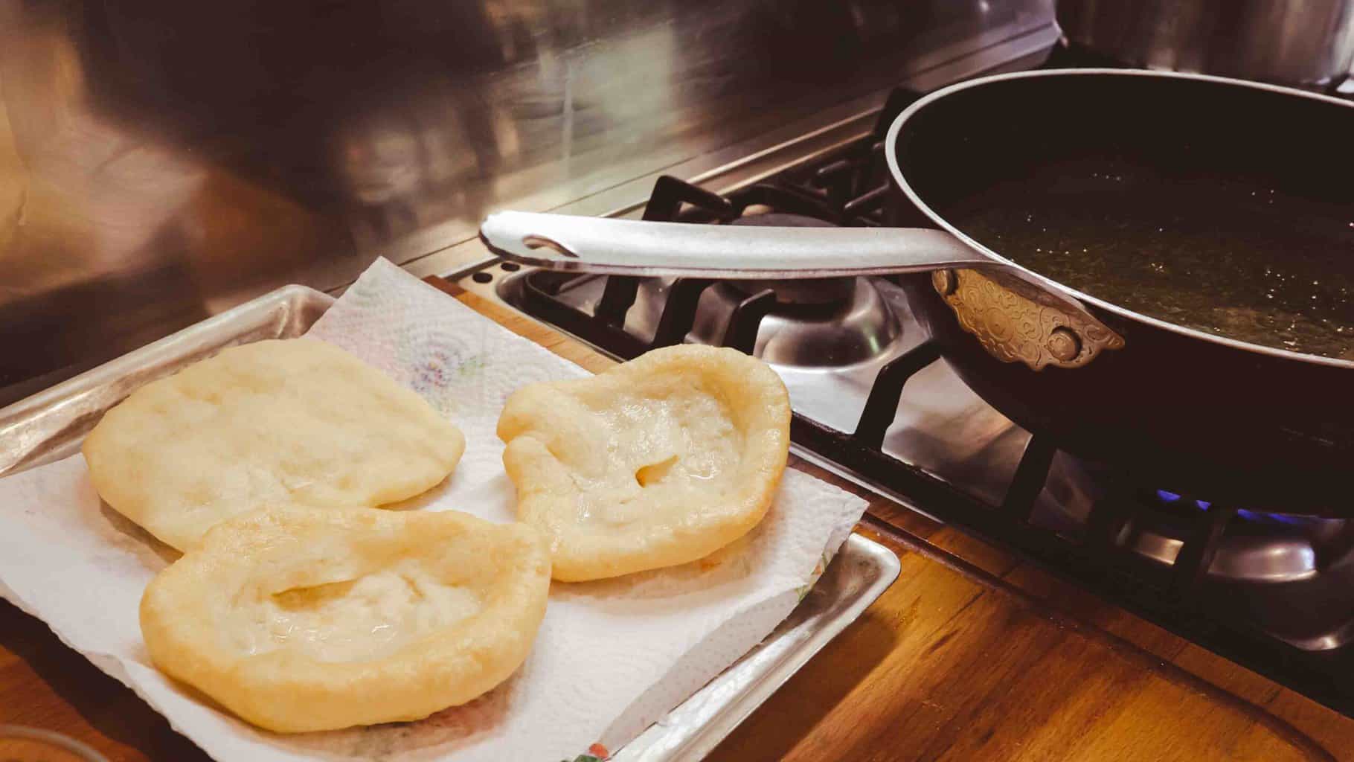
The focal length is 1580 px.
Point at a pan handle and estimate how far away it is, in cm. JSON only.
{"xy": [794, 254], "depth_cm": 49.8}
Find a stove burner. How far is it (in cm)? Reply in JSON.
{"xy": [804, 312], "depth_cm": 68.8}
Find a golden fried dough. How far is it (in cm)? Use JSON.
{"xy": [348, 612], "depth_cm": 48.3}
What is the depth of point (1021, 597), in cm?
53.6
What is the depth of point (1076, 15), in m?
0.899
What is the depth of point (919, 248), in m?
0.501
